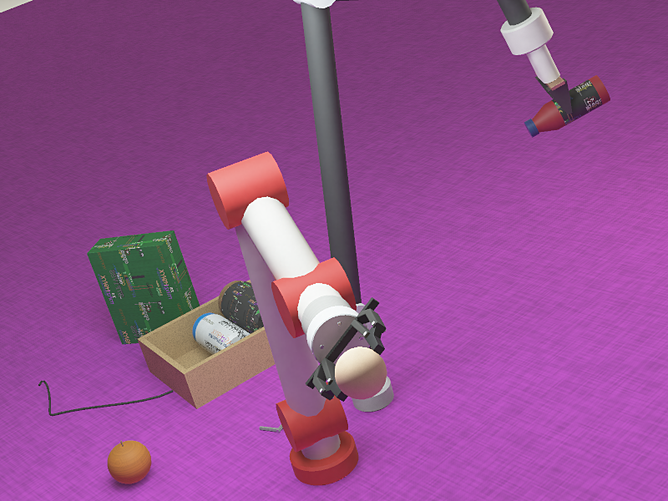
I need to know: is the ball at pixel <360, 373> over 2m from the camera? no
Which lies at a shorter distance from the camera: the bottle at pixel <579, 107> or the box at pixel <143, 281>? bottle
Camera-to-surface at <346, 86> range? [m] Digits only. 3.36
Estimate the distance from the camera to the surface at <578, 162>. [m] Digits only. 2.44
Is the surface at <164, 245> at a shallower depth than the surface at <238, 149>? yes
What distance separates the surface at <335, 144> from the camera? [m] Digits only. 1.60
